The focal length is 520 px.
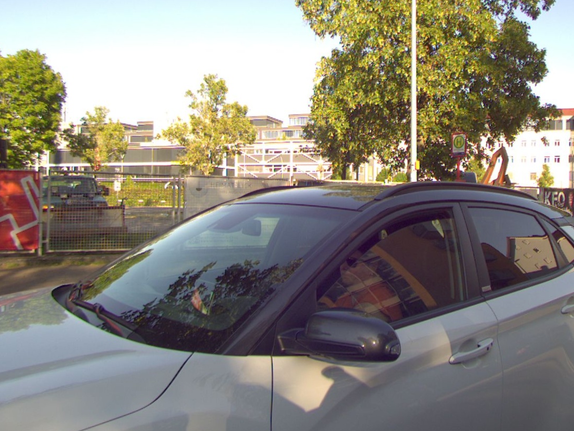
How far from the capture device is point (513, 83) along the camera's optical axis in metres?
16.1

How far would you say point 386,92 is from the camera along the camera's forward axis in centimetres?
1580

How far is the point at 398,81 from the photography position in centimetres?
1664

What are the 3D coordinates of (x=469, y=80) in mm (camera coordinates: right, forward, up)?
(5404, 15222, 3836)

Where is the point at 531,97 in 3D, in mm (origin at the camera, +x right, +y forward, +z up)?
(7695, 16199, 3583)

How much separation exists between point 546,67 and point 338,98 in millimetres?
6193

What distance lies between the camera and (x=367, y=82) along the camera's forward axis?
18.7 meters

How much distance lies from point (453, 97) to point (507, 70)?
351 cm

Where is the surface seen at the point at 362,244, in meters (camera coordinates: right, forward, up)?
(0.53, 3.68, -0.20)

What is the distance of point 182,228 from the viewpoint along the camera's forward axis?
261 centimetres

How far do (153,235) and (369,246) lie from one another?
5.32ft

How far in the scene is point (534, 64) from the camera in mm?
14967

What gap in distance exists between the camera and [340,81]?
56.4 ft

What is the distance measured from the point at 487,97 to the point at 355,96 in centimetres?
498

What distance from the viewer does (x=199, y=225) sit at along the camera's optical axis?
2539 millimetres

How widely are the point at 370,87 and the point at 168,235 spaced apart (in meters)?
14.5

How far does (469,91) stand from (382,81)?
3747 mm

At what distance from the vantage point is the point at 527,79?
16577 mm
